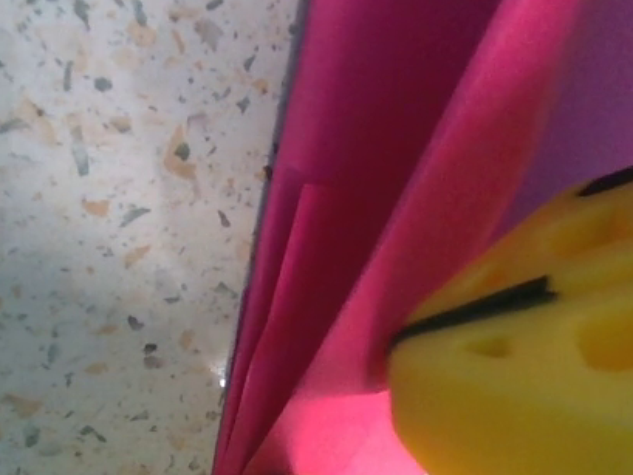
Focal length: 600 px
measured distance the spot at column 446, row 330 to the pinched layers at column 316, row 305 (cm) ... 2.0
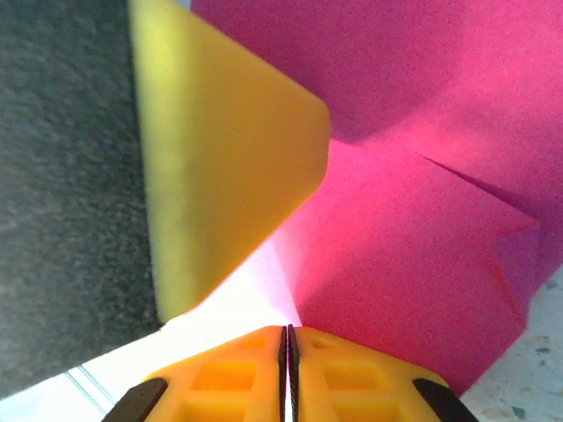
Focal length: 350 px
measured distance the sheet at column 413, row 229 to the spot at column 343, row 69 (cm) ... 3.6
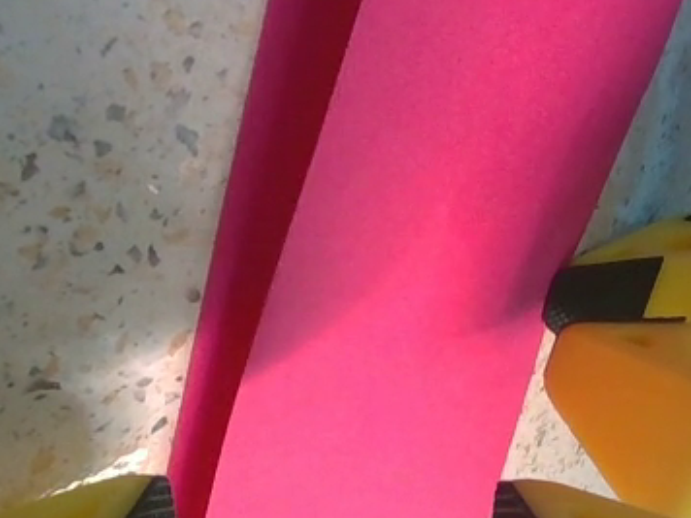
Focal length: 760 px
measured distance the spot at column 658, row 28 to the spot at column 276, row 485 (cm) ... 11.3
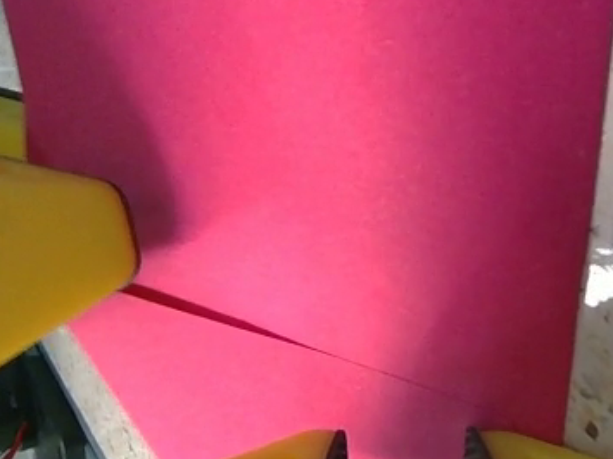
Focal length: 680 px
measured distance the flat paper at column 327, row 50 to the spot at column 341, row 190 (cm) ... 1.9
